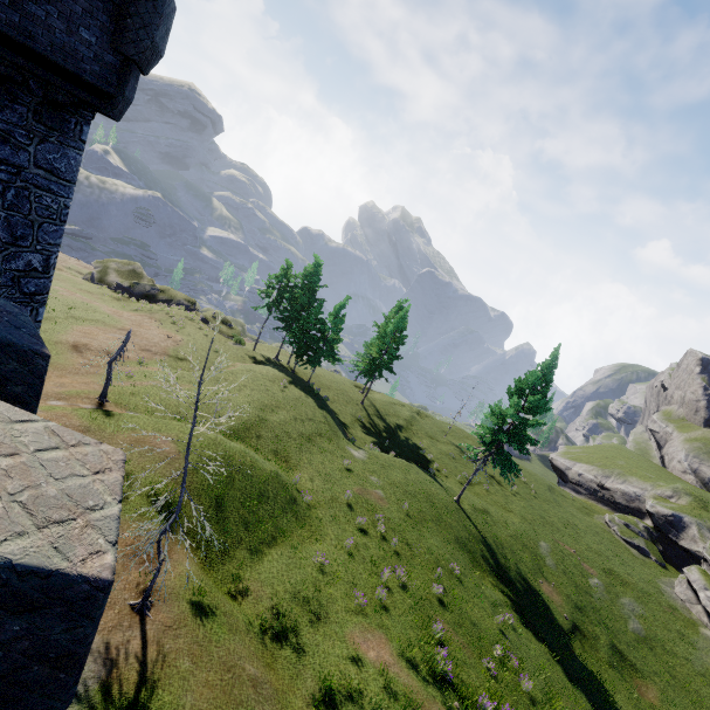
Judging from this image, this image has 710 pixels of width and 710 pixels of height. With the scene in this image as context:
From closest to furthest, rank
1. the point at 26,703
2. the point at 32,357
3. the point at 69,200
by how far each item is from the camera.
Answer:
the point at 26,703 < the point at 32,357 < the point at 69,200

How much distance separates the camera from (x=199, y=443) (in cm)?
1913

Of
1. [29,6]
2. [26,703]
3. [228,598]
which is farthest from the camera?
[228,598]

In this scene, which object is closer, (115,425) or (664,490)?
(115,425)

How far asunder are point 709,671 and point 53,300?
65100 mm

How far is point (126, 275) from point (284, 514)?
2109 inches

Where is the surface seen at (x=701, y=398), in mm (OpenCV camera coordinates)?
(56913, 7072, 61202)

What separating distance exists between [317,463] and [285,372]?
1483 cm

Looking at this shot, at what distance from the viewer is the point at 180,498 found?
10.4 m

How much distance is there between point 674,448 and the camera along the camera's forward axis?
194ft

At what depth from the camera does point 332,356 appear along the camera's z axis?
137ft

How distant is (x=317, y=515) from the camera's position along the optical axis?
21136mm

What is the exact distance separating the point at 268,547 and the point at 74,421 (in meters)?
10.6

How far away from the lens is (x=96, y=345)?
2942cm

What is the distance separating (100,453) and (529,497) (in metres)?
46.6

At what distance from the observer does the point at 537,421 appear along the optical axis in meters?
29.4

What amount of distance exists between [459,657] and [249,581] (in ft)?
33.7

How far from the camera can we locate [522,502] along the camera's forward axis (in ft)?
131

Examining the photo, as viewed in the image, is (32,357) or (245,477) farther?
(245,477)

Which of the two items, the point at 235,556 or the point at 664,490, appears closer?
the point at 235,556

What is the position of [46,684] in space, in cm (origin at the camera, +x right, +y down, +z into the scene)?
(-205, 219, 254)

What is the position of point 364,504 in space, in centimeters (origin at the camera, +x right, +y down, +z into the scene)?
(61, 971, 2445)

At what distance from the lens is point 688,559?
4077 cm
